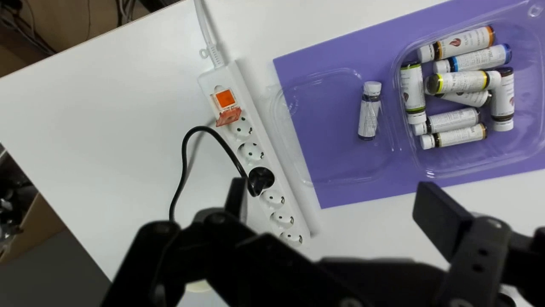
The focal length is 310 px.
Query: Is it the surface at column 260, row 221 or the surface at column 53, row 281 that's closer to the camera?
Result: the surface at column 260, row 221
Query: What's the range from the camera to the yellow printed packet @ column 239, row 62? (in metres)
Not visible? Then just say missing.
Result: missing
